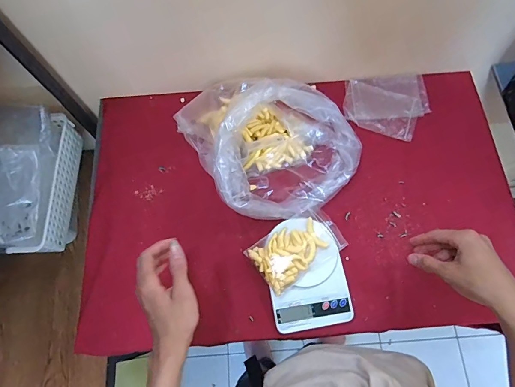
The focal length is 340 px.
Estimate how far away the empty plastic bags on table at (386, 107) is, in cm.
70.3
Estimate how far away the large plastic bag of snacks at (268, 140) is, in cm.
61.1
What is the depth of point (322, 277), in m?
0.565
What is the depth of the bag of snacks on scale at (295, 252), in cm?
57.4
